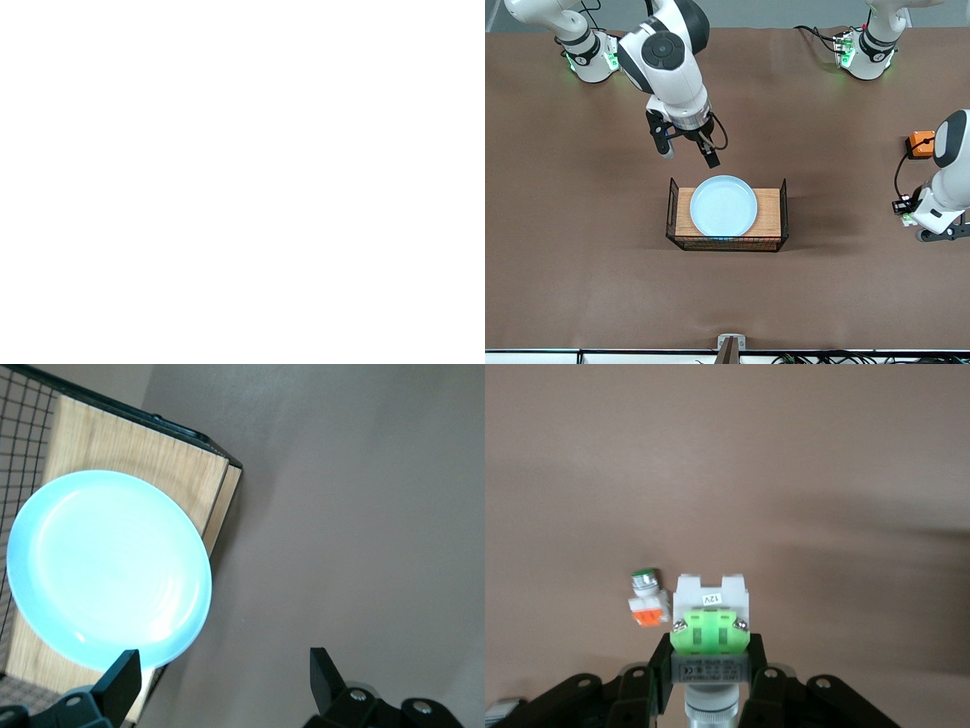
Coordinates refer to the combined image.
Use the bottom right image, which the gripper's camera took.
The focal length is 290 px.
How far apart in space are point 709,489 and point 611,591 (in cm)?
17.9

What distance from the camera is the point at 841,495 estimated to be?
0.32m

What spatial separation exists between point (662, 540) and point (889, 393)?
285 millimetres

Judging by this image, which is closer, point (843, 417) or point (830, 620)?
point (843, 417)

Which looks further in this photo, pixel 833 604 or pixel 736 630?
pixel 833 604

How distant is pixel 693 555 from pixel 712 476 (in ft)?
0.31

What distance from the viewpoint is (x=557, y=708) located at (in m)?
0.09

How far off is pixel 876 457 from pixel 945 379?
0.09m

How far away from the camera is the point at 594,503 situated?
1.134ft

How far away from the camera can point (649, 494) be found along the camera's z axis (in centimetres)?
33.7

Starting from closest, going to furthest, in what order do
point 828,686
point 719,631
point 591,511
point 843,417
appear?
point 828,686 < point 719,631 < point 843,417 < point 591,511

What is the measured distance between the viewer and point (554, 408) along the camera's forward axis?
0.33m

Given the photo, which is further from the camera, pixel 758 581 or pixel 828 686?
pixel 758 581

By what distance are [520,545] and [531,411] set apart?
0.526ft

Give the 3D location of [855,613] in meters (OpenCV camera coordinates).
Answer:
(0.147, 0.075, 0.343)

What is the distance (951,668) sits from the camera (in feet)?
1.13

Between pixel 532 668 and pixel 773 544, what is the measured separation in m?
0.37

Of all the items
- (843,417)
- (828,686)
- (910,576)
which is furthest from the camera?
(910,576)

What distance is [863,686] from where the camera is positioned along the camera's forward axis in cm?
36.2

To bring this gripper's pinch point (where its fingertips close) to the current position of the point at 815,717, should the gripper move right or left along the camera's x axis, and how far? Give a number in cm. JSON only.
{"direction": "right", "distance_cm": 4.1}

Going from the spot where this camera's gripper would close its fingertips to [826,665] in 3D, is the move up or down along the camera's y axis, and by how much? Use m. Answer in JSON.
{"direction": "down", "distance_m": 0.082}

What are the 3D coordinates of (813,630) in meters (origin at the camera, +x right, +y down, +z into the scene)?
(0.101, 0.098, 0.353)

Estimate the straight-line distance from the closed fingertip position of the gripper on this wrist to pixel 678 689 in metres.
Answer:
0.27

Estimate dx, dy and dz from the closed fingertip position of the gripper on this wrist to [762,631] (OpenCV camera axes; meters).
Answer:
(0.051, 0.038, 0.195)

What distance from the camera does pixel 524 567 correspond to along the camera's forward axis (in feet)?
1.23

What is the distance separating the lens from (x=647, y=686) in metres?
0.11

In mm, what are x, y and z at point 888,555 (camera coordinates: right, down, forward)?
(176, 7, 325)
